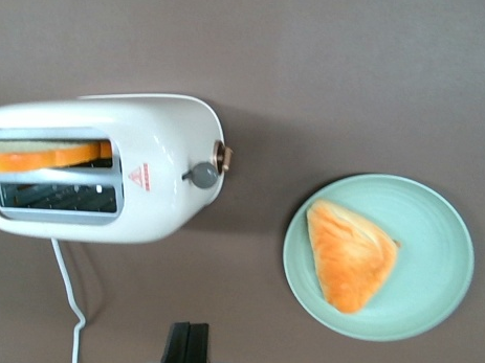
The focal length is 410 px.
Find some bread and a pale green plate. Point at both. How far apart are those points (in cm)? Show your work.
Bread: pixel (355, 253), depth ≈ 42.9 cm
Pale green plate: pixel (427, 285), depth ≈ 45.6 cm
Gap in the image plane ≈ 10.0 cm
Depth gap = 45.6 - 42.9 = 2.7 cm
Distance = √(gap in the image plane² + depth gap²) = √(10.0² + 2.7²) = 10.4 cm
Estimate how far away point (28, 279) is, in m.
0.608
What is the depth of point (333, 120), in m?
0.444
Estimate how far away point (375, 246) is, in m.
0.430
